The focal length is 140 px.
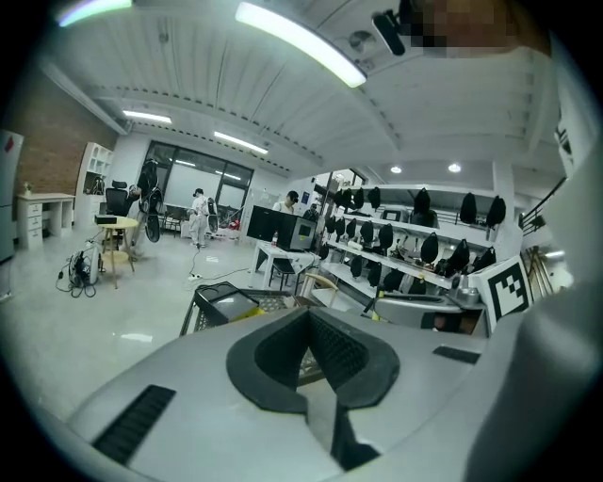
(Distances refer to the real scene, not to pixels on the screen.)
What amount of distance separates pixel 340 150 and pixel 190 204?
4.435m

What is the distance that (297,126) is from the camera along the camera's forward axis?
7.446 feet

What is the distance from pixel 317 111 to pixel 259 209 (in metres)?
1.791

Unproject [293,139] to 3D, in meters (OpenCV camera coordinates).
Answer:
(-0.208, -2.160, 2.751)

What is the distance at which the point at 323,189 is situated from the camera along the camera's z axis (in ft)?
20.446

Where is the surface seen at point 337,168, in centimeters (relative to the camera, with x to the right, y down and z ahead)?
(88.4, -176.1, 335.4)

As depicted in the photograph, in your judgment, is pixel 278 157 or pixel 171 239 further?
pixel 278 157

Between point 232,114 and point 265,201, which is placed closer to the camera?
point 232,114

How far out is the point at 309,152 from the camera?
311.2cm

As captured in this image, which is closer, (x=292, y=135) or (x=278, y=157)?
(x=292, y=135)

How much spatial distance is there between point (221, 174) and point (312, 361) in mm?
5062

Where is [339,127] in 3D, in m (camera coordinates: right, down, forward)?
(0.625, -1.891, 2.028)

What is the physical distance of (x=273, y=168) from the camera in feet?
14.957

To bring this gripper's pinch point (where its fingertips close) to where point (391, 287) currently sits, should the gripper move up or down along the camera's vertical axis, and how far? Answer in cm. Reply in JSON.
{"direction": "down", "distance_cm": 42.7}

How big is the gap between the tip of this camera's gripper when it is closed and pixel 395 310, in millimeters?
119

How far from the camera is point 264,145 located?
10.731 feet

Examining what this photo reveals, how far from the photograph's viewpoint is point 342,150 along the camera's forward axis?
271.7 centimetres

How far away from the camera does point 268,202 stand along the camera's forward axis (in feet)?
14.534

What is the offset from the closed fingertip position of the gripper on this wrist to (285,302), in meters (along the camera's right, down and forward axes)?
(-0.124, 0.365, 0.755)

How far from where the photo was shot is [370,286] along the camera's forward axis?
153.3cm

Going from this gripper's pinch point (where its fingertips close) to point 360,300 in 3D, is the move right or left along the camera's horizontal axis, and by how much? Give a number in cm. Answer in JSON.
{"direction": "right", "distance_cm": 93.6}

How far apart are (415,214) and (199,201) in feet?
13.381

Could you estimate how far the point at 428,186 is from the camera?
3.540 feet

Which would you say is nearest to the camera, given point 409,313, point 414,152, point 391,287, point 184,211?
point 409,313

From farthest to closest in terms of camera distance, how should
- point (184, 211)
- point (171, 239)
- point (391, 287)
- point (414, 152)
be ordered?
point (184, 211) > point (171, 239) > point (414, 152) > point (391, 287)

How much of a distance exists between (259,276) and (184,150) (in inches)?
175.11

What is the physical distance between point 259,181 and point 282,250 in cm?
364.5
